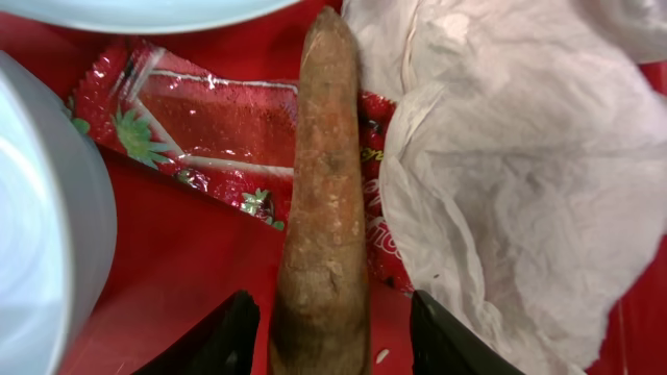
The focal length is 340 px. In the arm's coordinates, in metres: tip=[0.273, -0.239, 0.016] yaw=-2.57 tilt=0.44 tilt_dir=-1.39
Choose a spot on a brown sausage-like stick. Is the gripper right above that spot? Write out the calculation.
Brown sausage-like stick: pixel (320, 339)
Spot straight below the gripper: (330, 308)
Error right in the picture: about -0.004 m
Error up in the picture: about -0.006 m
Picture right, in the arm's axes = (cos(yaw), sin(yaw)) = (cos(-2.57), sin(-2.57)) = (-0.841, -0.541)
Picture up, in the arm's axes = (-sin(yaw), cos(yaw)) = (0.541, -0.841)
Move = error right * picture right + error up * picture up = -0.004 * (-0.841, -0.541) + (-0.006) * (0.541, -0.841) = (0.000, 0.007) m
Goal = tip + move = (0.273, -0.239) + (0.000, 0.007) = (0.273, -0.232) m
Length of the move = sqrt(0.000^2 + 0.007^2) = 0.007 m
Lined up (within 0.02 m)? 0.007 < 0.02, so yes
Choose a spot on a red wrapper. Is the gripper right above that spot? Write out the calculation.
Red wrapper: pixel (202, 125)
Spot straight below the gripper: (330, 308)
Error right in the picture: about -0.037 m
Error up in the picture: about 0.051 m
Picture right, in the arm's axes = (cos(yaw), sin(yaw)) = (cos(-2.57), sin(-2.57)) = (-0.841, -0.541)
Picture up, in the arm's axes = (-sin(yaw), cos(yaw)) = (0.541, -0.841)
Move = error right * picture right + error up * picture up = -0.037 * (-0.841, -0.541) + 0.051 * (0.541, -0.841) = (0.059, -0.023) m
Goal = tip + move = (0.273, -0.239) + (0.059, -0.023) = (0.332, -0.262) m
Length of the move = sqrt(0.059^2 + (-0.023)^2) = 0.063 m
Lined up (within 0.02 m)? 0.063 >= 0.02, so no
